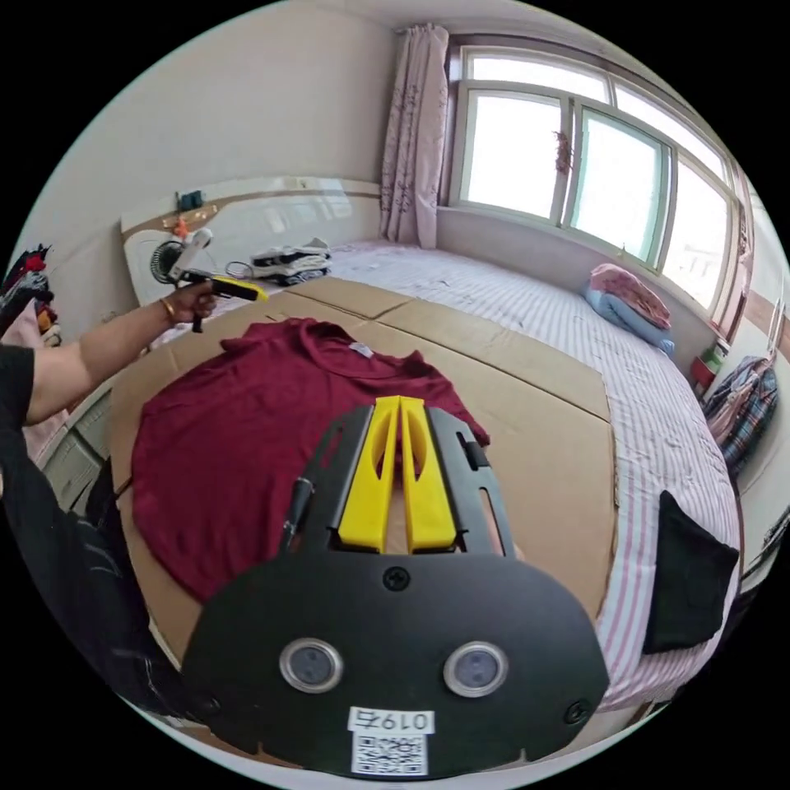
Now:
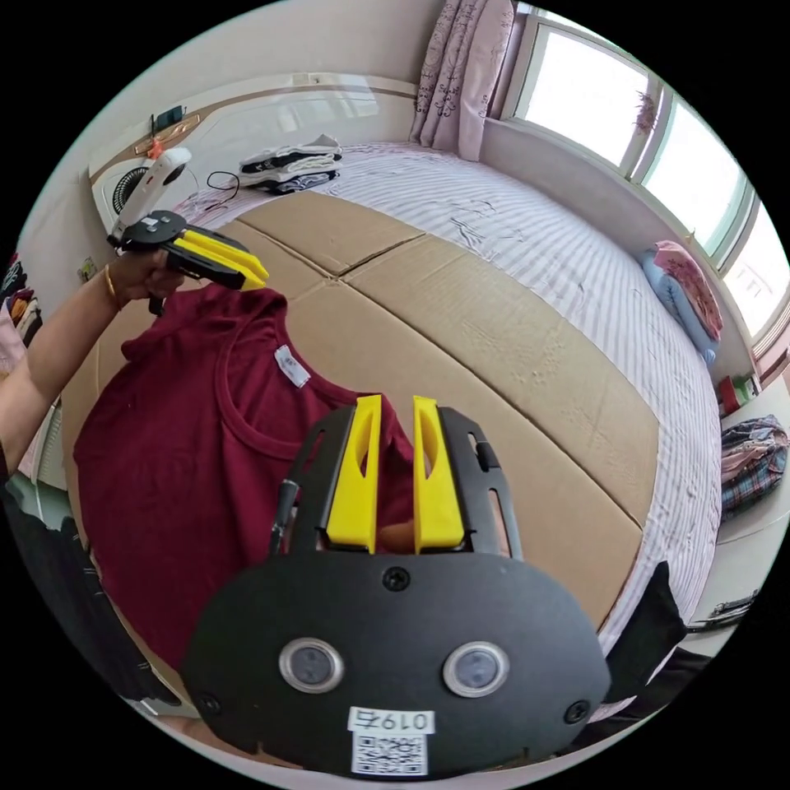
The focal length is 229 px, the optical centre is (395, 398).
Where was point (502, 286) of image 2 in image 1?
[455, 333]
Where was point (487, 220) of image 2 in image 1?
[444, 294]
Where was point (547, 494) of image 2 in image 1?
[509, 438]
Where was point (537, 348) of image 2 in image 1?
[483, 362]
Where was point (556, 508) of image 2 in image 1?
[520, 446]
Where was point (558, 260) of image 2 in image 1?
[501, 311]
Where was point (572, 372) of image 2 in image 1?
[513, 372]
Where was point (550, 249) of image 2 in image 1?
[495, 305]
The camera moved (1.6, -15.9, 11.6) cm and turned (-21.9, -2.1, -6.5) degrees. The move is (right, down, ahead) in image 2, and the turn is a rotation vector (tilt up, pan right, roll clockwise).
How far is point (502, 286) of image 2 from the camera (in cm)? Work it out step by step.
In image 1: (455, 333)
Lens distortion: too large to triangulate
Estimated depth ≈ 36.5 cm
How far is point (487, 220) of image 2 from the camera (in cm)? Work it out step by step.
In image 1: (444, 294)
Lens distortion: too large to triangulate
Estimated depth ≈ 54.7 cm
